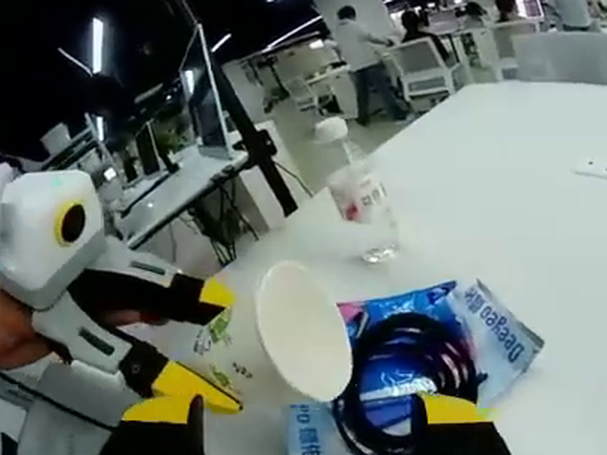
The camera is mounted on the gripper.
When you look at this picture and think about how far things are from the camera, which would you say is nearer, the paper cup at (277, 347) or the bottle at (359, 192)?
paper cup
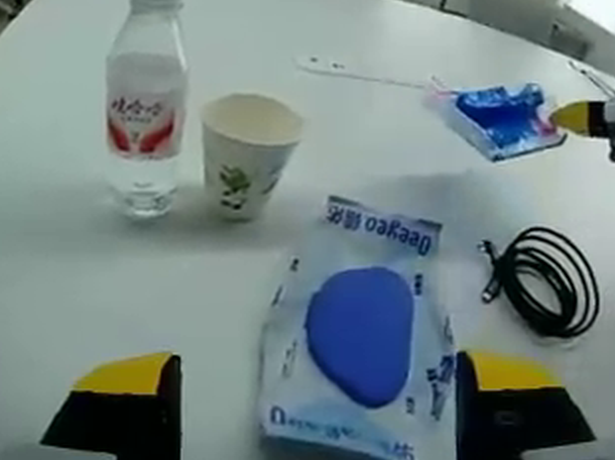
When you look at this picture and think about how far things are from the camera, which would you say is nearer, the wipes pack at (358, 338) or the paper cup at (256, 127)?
wipes pack
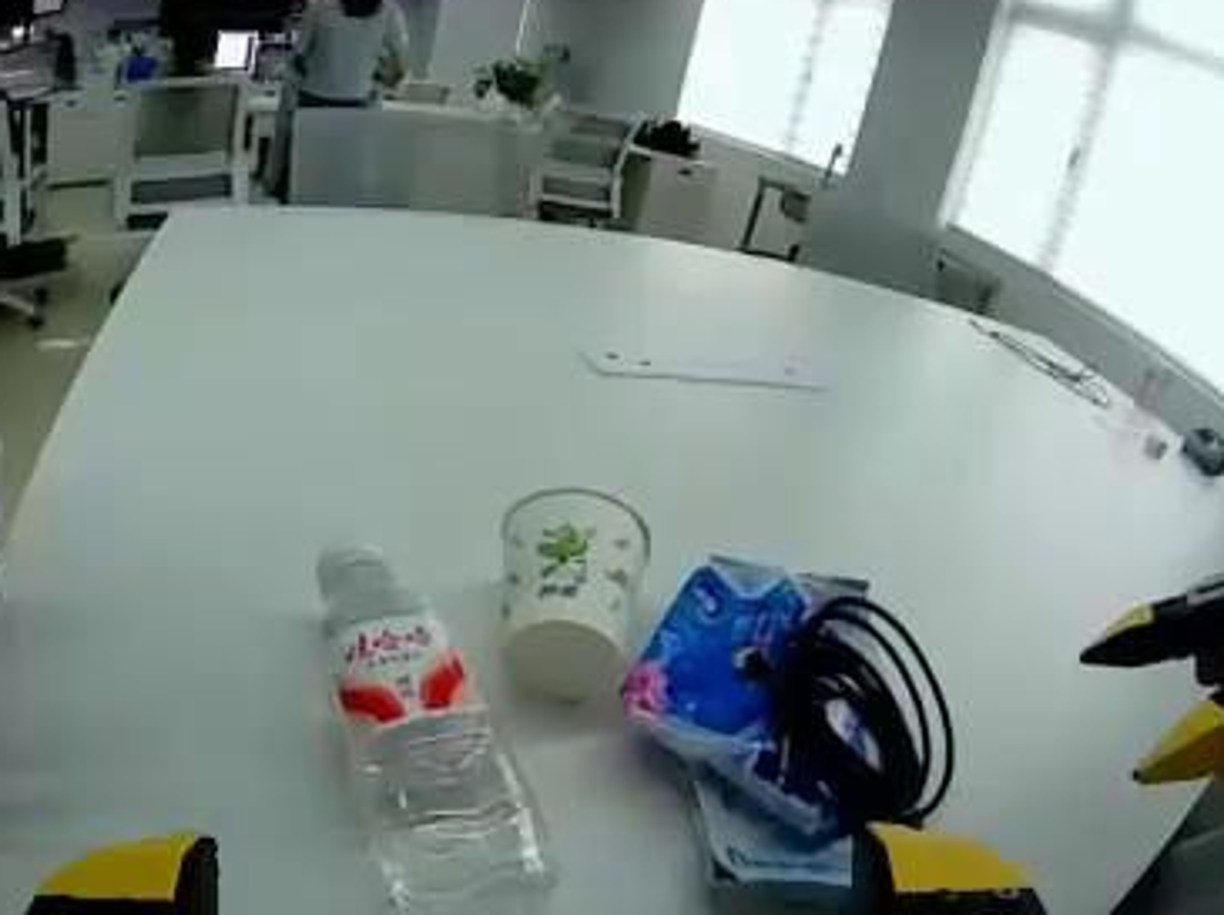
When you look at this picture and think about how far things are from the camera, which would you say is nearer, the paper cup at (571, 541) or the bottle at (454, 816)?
bottle
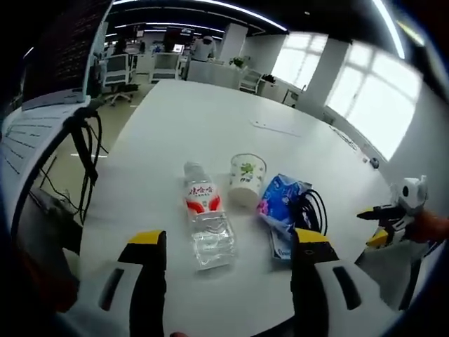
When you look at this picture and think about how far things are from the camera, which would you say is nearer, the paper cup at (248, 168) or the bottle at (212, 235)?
bottle
